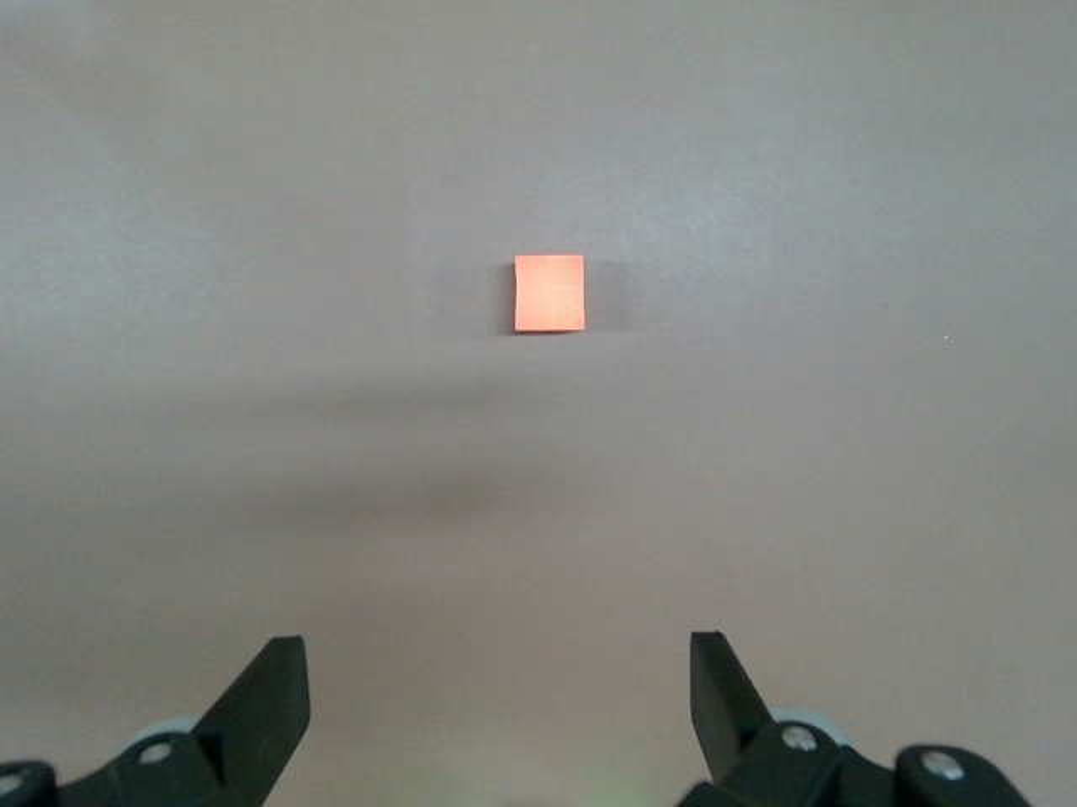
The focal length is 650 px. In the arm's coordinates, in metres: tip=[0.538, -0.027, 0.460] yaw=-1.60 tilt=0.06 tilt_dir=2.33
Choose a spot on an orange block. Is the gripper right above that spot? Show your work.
Orange block: at (551, 291)
Going straight down, the gripper lands at: (546, 392)
Gap right in the image ~ 0.006 m
Gap up in the image ~ 0.094 m
Image right, in the arm's axes = (cos(yaw), sin(yaw)) = (cos(-1.60), sin(-1.60)) = (-0.029, -1.000)
Image up, in the arm's axes = (-sin(yaw), cos(yaw)) = (1.000, -0.029)
Move = gap right * image right + gap up * image up = 0.006 * (-0.029, -1.000) + 0.094 * (1.000, -0.029) = (0.094, -0.009) m
Target = tip + move = (0.538, -0.027) + (0.094, -0.009) = (0.632, -0.036) m
Distance to move = sqrt(0.094**2 + (-0.009)**2) = 0.094 m
Lined up (within 0.02 m)? 0.094 >= 0.02, so no
